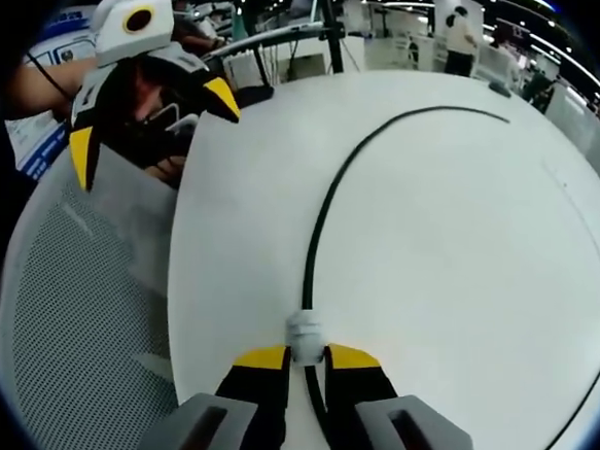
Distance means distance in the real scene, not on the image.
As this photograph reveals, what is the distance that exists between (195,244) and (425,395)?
0.729 ft

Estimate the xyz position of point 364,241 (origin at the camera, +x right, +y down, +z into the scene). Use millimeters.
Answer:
(50, 12, 162)

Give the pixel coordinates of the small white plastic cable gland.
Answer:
[305, 334]

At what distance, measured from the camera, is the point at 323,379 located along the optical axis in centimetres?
10.5

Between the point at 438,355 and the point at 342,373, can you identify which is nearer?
the point at 342,373

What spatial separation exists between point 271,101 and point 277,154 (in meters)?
0.210

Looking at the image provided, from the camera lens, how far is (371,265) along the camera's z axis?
14.9 cm

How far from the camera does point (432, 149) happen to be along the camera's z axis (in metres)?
0.220

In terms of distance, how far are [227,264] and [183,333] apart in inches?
2.69

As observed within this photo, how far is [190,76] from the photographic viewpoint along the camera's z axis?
147mm

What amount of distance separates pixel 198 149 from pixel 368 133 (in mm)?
258

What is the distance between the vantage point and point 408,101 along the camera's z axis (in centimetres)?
31.5

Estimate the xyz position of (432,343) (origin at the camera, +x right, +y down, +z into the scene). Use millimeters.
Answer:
(86, 74, 106)

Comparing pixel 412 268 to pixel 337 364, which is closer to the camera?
pixel 337 364

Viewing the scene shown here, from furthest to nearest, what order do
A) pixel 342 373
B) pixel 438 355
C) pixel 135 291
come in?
pixel 135 291, pixel 438 355, pixel 342 373

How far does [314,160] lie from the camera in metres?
0.233

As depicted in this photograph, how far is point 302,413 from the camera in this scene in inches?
3.71

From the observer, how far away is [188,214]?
0.216 m
